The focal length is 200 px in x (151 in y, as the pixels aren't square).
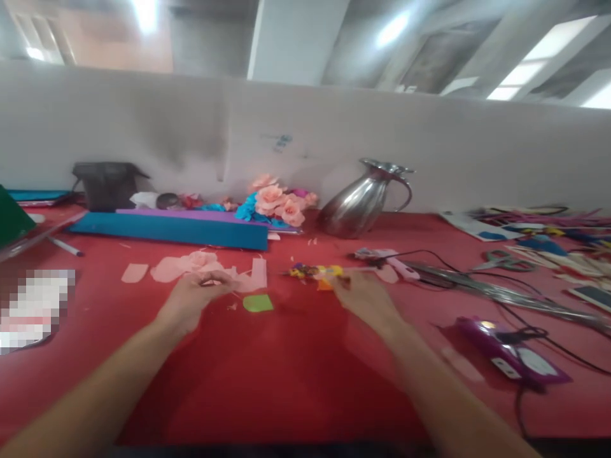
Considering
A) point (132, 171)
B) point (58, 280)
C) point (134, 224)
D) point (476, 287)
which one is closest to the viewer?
point (58, 280)

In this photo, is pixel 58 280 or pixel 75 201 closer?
pixel 58 280

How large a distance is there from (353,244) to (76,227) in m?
0.73

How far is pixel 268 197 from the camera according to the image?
51.1cm

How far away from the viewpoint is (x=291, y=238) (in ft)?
1.89

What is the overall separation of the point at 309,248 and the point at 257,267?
174 mm

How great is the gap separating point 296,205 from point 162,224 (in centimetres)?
33.6

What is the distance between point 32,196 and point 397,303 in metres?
0.96

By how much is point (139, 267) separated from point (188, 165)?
384 mm

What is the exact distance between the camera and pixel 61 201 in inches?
14.52

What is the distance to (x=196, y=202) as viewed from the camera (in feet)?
1.76

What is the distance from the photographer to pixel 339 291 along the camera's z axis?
0.38 meters

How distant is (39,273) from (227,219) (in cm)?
41.6

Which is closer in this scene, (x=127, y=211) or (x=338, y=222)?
(x=127, y=211)

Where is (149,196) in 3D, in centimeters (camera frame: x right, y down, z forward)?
(-42.4, -12.6, 45.9)

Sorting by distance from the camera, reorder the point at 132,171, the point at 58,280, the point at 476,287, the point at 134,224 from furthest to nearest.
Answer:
the point at 476,287 → the point at 132,171 → the point at 134,224 → the point at 58,280

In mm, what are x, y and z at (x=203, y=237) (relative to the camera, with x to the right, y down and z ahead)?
(-240, 30, 447)

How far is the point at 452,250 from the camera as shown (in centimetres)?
75.5

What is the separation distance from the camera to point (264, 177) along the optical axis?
0.55 metres

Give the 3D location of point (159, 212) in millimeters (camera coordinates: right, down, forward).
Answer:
(-396, -62, 466)

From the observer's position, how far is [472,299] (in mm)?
568

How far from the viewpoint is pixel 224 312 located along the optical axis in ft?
1.04
